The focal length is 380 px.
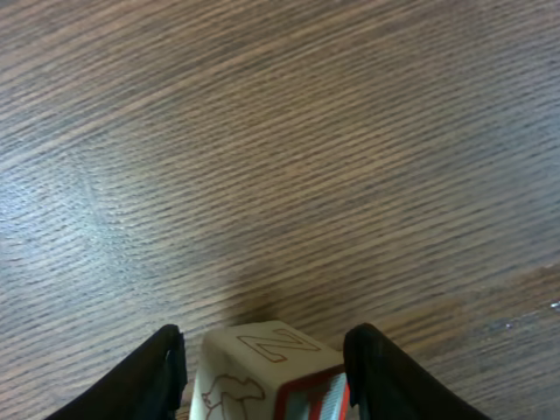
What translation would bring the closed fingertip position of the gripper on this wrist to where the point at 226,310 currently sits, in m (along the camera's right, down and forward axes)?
(-0.015, -0.001, 0.029)

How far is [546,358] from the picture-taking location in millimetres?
126

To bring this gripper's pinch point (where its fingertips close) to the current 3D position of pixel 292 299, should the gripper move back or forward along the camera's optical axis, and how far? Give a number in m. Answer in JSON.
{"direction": "forward", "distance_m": 0.029}

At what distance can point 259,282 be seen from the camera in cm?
12.4

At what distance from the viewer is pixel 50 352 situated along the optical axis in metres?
0.125

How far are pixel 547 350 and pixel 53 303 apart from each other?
165 millimetres

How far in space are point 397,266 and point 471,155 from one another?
4.3 cm

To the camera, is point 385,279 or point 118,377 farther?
point 385,279

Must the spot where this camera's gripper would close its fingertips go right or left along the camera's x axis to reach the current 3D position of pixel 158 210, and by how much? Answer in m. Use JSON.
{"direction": "left", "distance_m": 0.037}

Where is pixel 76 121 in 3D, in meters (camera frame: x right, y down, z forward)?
(-0.066, -0.029, 0.121)

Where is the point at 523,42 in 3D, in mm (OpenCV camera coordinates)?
(77, -53, 120)

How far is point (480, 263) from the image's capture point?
124mm

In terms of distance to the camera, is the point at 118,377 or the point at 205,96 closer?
the point at 118,377

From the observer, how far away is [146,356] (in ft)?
0.241

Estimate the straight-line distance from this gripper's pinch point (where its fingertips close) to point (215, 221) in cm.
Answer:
4.5

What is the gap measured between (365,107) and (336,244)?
0.146 ft

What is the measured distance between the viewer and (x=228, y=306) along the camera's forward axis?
0.124 m

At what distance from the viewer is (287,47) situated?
0.120 meters

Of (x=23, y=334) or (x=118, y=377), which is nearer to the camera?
(x=118, y=377)

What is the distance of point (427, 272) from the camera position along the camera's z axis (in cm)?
12.4

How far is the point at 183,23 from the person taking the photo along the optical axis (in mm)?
119

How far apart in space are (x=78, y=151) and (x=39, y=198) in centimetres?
2.1

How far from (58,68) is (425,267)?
135 mm

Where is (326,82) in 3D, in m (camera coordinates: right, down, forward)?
(0.015, -0.041, 0.121)
